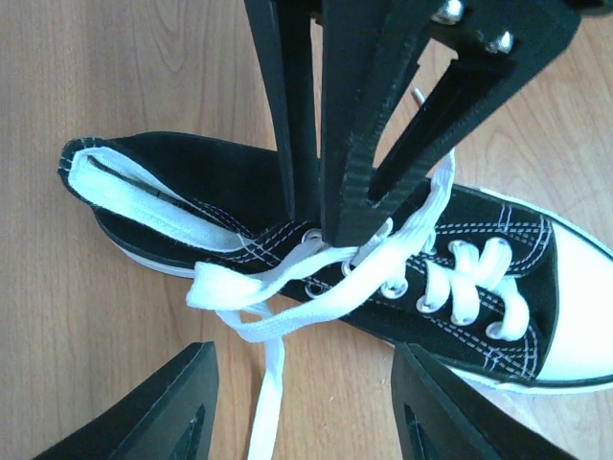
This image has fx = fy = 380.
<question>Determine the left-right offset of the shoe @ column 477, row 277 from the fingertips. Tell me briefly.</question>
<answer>2.6 inches right, more or less.</answer>
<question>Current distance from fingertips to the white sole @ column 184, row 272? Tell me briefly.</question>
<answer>Around 3.6 inches to the white sole @ column 184, row 272.</answer>
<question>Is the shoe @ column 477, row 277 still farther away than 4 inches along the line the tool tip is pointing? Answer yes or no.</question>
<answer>No</answer>
